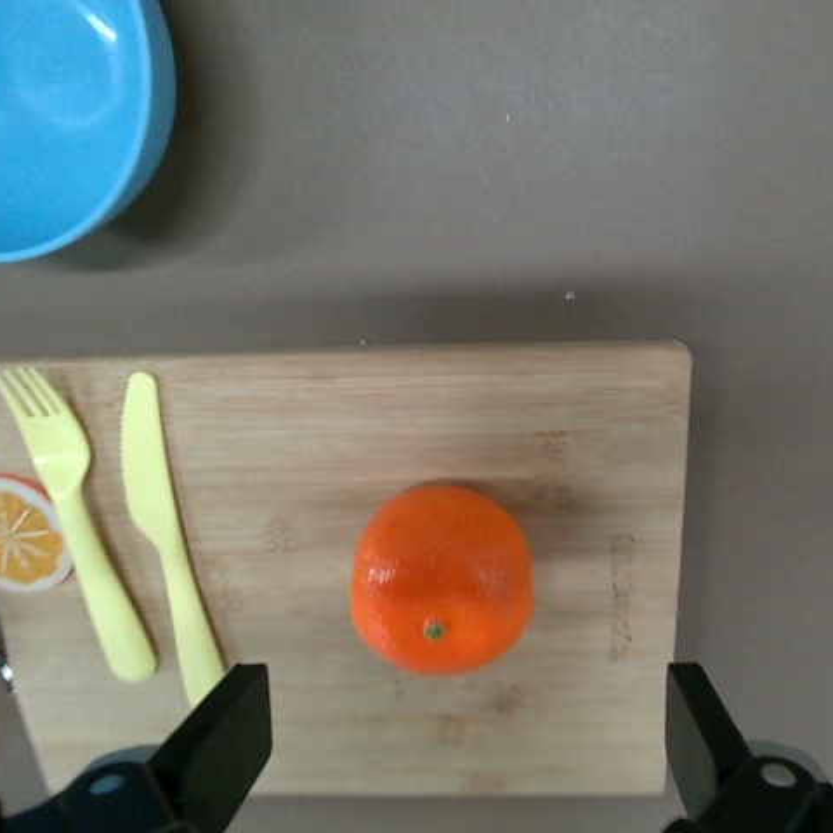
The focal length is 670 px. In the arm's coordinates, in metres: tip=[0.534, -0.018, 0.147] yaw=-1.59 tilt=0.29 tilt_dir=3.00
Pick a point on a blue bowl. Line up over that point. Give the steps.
Blue bowl: at (61, 82)
Going straight down, the gripper lands at: (498, 455)
Gap right in the picture: about -0.163 m
Gap up in the picture: about 0.149 m
Picture right, in the arm's axes = (cos(yaw), sin(yaw)) = (cos(-1.59), sin(-1.59)) = (-0.019, -1.000)
Picture up, in the arm's axes = (-sin(yaw), cos(yaw)) = (1.000, -0.019)
Move = gap right * picture right + gap up * picture up = -0.163 * (-0.019, -1.000) + 0.149 * (1.000, -0.019) = (0.152, 0.160) m
New position = tip + move = (0.534, -0.018) + (0.152, 0.160) = (0.686, 0.142) m
Length of the move = sqrt(0.152^2 + 0.160^2) = 0.221 m
Lined up already (within 0.02 m)? 0.221 >= 0.02, so no
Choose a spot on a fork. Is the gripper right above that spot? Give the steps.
Fork: at (52, 434)
Going straight down, the gripper lands at: (498, 455)
Gap right in the picture: about -0.190 m
Gap up in the picture: about 0.012 m
Picture right, in the arm's axes = (cos(yaw), sin(yaw)) = (cos(-1.59), sin(-1.59)) = (-0.019, -1.000)
Picture up, in the arm's axes = (-sin(yaw), cos(yaw)) = (1.000, -0.019)
Move = gap right * picture right + gap up * picture up = -0.190 * (-0.019, -1.000) + 0.012 * (1.000, -0.019) = (0.016, 0.190) m
New position = tip + move = (0.534, -0.018) + (0.016, 0.190) = (0.550, 0.172) m
Length of the move = sqrt(0.016^2 + 0.190^2) = 0.191 m
Lined up (within 0.02 m)? 0.191 >= 0.02, so no
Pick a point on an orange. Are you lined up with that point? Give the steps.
Orange: at (443, 568)
Going straight down, the gripper lands at: (498, 455)
Gap right in the picture: about -0.019 m
Gap up in the picture: about -0.021 m
Picture right, in the arm's axes = (cos(yaw), sin(yaw)) = (cos(-1.59), sin(-1.59)) = (-0.019, -1.000)
Picture up, in the arm's axes = (-sin(yaw), cos(yaw)) = (1.000, -0.019)
Move = gap right * picture right + gap up * picture up = -0.019 * (-0.019, -1.000) + (-0.021) * (1.000, -0.019) = (-0.021, 0.019) m
New position = tip + move = (0.534, -0.018) + (-0.021, 0.019) = (0.513, 0.001) m
Length of the move = sqrt((-0.021)^2 + 0.019^2) = 0.028 m
Lined up (within 0.02 m)? 0.028 >= 0.02, so no
